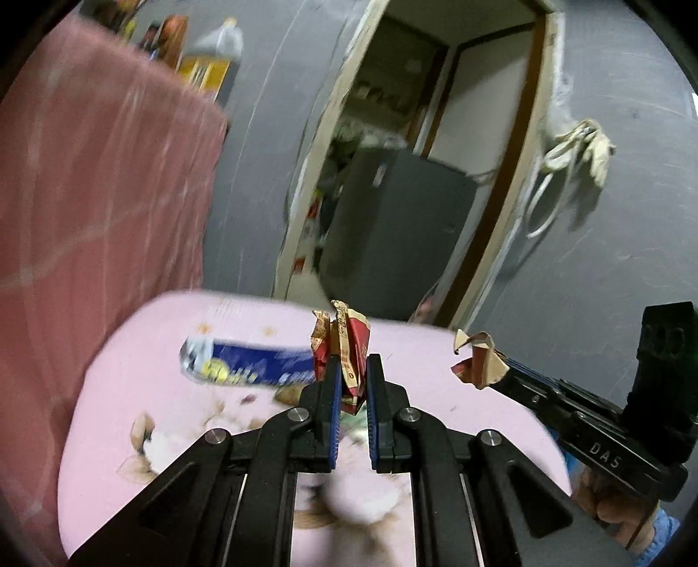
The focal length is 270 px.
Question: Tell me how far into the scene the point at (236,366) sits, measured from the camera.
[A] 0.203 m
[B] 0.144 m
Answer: A

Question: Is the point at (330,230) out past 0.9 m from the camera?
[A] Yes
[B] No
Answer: A

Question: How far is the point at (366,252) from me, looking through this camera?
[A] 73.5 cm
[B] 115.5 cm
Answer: B

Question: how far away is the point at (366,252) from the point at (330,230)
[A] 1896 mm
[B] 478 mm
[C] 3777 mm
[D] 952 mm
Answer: B

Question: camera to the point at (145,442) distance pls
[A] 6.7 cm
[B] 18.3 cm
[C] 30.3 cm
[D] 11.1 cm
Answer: D

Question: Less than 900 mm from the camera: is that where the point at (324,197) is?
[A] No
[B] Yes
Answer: A

